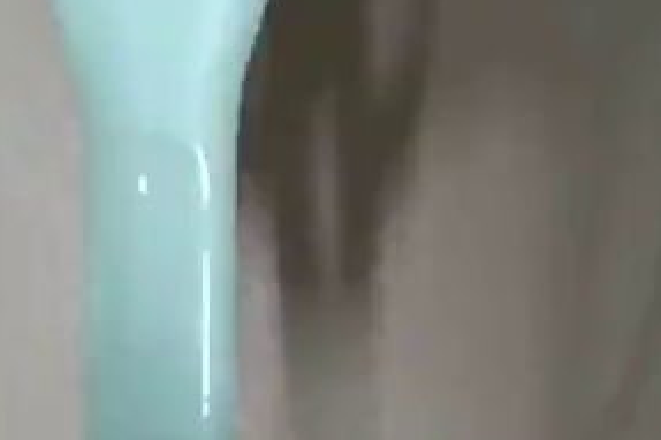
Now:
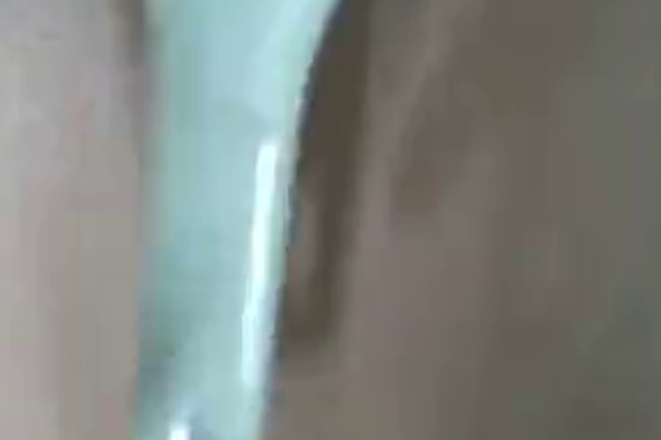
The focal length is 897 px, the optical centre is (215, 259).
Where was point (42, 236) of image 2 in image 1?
hidden
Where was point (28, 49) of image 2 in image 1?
hidden
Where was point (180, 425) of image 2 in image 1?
moved
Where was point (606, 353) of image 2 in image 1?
out of view
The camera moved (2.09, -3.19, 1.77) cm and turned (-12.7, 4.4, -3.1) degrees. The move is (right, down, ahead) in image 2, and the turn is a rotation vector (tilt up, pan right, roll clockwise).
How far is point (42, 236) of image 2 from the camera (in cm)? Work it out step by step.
Same point in image 1: hidden, so can't triangulate
Depth ≈ 21.7 cm
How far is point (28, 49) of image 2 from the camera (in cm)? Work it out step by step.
Same point in image 1: hidden, so can't triangulate
Depth ≈ 19.0 cm
